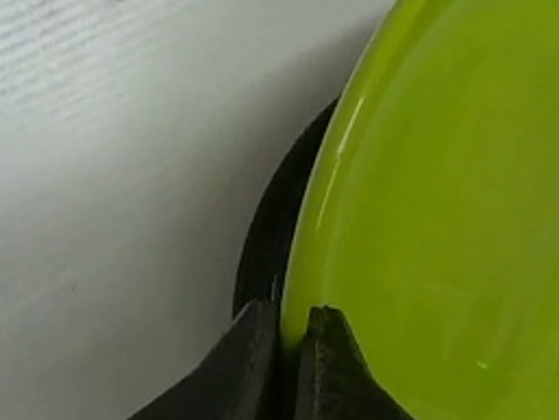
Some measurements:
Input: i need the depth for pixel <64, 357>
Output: About 22.0 cm from the camera.
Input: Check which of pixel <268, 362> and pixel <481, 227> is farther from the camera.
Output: I think pixel <481, 227>.
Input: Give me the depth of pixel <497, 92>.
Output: Looks like 18.5 cm.
